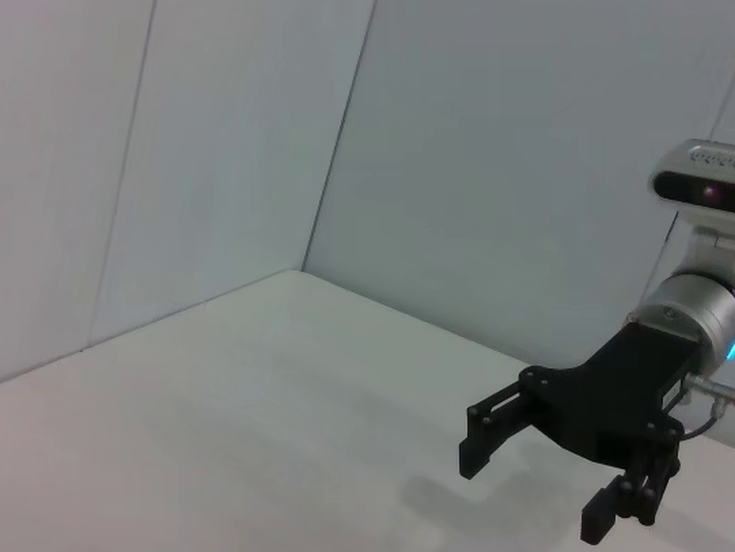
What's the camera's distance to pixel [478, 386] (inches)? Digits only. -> 34.5
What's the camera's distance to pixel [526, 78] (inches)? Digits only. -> 36.4
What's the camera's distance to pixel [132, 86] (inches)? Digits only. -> 24.0
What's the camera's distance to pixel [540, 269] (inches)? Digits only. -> 37.9
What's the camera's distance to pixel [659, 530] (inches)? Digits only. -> 27.6
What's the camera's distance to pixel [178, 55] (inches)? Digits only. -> 25.5
